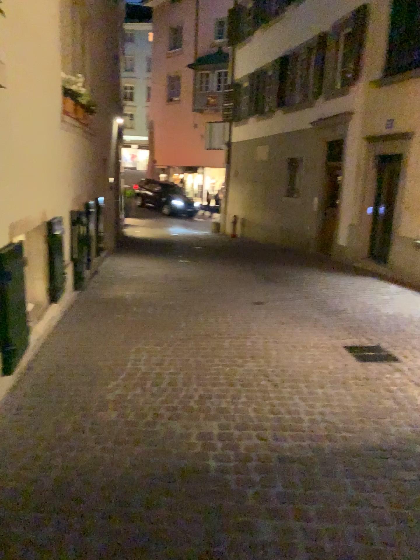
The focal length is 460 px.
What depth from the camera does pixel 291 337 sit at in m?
4.76

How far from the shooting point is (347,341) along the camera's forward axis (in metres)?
4.73

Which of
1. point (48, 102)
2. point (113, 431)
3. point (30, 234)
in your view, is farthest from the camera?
point (48, 102)

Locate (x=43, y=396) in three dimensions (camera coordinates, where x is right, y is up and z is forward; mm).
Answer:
(-1104, -815, 3092)

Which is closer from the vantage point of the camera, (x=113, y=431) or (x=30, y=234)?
(x=113, y=431)

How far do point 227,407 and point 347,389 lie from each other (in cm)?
102

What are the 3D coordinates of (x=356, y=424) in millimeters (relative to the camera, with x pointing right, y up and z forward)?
(944, -964, 2965)

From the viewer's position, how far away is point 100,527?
192 cm

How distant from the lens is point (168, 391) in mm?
3303

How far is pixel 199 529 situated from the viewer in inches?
76.5

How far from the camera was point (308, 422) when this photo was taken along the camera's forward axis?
2965 mm

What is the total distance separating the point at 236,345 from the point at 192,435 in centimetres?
173

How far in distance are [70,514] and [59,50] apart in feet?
14.6

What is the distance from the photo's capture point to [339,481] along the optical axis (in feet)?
7.65

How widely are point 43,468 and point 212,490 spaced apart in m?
0.84

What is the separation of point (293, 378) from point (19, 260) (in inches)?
87.7

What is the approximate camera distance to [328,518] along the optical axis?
2053mm

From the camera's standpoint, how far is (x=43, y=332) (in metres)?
4.40

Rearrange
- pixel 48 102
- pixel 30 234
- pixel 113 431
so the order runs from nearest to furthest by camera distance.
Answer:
pixel 113 431
pixel 30 234
pixel 48 102

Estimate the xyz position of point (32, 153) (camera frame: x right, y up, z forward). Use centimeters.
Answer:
(-144, 98, 377)

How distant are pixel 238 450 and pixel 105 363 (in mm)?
1590
